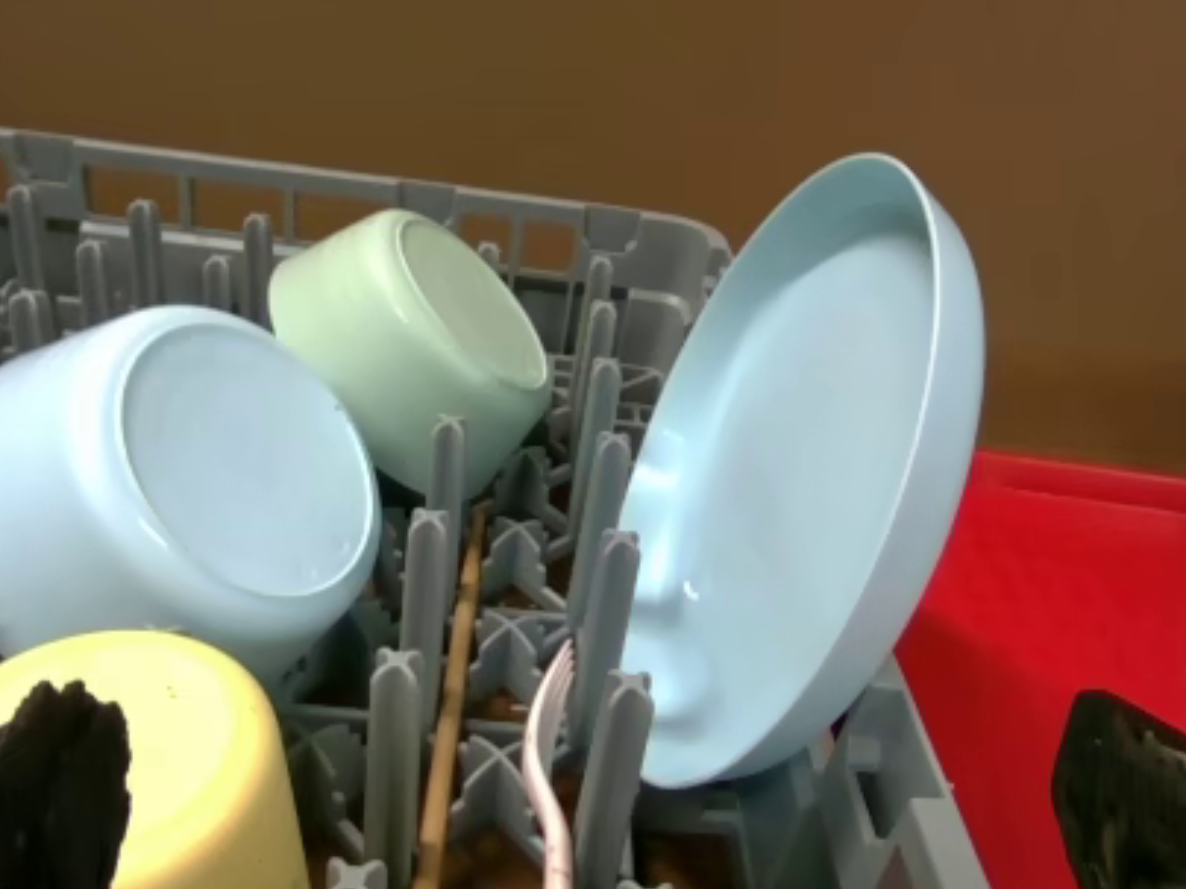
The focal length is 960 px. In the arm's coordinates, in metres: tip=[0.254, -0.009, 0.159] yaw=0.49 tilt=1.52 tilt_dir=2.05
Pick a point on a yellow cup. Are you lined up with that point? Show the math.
Yellow cup: pixel (180, 755)
Where the gripper would land, going straight down: below the picture
Offset right in the picture ≈ -0.058 m
Offset up in the picture ≈ 0.039 m
Picture right, in the arm's axes = (cos(yaw), sin(yaw)) = (cos(0.49), sin(0.49)) = (0.882, 0.471)
Picture up, in the arm's axes = (-sin(yaw), cos(yaw)) = (-0.471, 0.882)
Move = offset right × picture right + offset up × picture up = -0.058 × (0.882, 0.471) + 0.039 × (-0.471, 0.882) = (-0.070, 0.007) m
Goal = tip + move = (0.254, -0.009) + (-0.070, 0.007) = (0.184, -0.002) m
Distance to move = √((-0.070)² + 0.007²) = 0.070 m
Lined up (within 0.02 m)? 0.070 ≥ 0.02, so no
